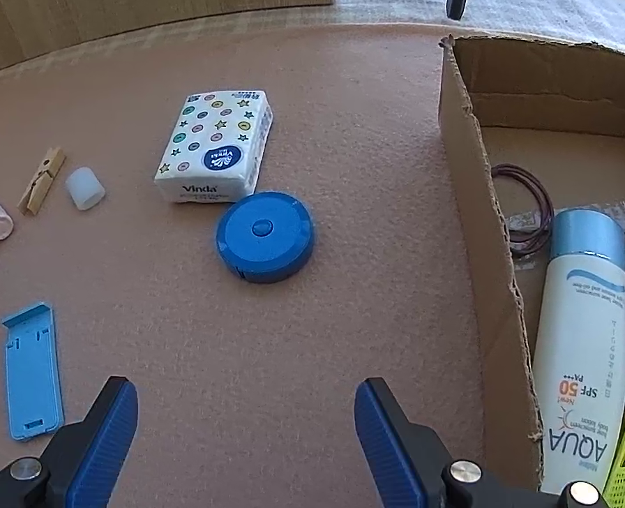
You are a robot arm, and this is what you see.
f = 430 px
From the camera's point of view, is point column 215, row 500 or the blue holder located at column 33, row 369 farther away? blue holder located at column 33, row 369
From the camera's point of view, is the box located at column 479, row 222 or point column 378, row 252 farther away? point column 378, row 252
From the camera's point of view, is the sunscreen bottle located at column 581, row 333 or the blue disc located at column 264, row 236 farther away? blue disc
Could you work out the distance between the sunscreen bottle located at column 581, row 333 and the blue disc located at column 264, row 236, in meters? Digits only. 0.153
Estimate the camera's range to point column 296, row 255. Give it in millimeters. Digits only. 207
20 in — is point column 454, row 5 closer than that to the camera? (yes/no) Yes.
